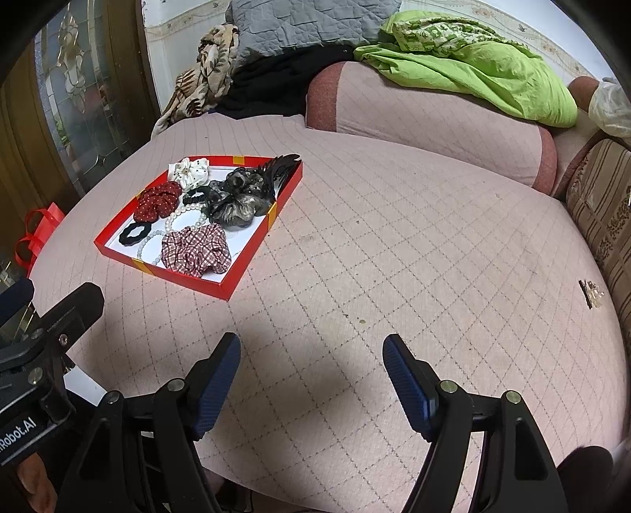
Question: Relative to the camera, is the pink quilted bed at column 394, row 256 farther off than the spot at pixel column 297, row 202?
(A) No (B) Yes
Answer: (A) No

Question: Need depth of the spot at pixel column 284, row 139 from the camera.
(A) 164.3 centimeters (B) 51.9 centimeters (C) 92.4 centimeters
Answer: (B) 51.9 centimeters

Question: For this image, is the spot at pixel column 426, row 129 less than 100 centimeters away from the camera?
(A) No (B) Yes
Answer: (B) Yes

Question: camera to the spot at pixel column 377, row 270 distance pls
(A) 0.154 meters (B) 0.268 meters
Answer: (B) 0.268 meters

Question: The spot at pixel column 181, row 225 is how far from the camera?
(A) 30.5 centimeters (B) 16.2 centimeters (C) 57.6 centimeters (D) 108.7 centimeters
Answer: (A) 30.5 centimeters

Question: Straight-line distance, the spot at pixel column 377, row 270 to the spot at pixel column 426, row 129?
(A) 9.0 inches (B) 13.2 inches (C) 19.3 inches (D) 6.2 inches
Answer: (C) 19.3 inches

